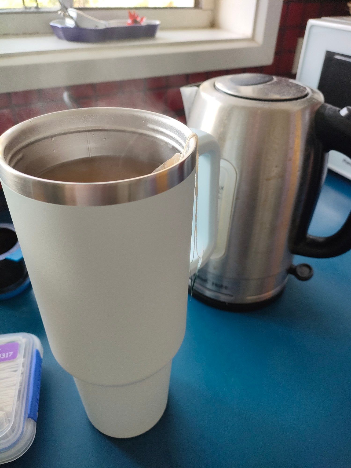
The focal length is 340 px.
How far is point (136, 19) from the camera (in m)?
0.761
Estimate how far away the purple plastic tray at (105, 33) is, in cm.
71.6
